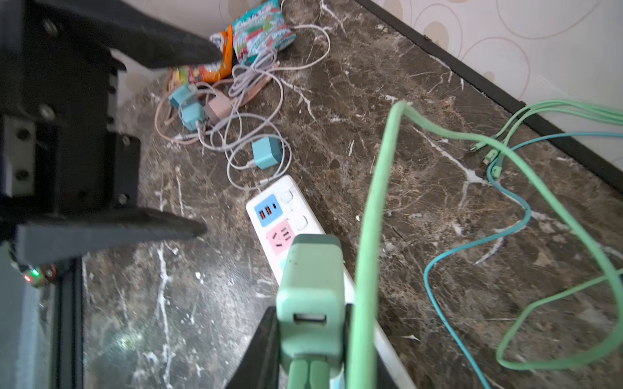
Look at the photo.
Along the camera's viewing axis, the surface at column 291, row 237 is 10.9 in out.
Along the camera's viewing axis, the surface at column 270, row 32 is 17.1 in out.
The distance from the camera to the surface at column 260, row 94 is 16.9 in.
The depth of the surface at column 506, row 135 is 11.0 in.
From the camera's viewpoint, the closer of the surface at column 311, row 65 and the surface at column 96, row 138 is the surface at column 96, row 138.
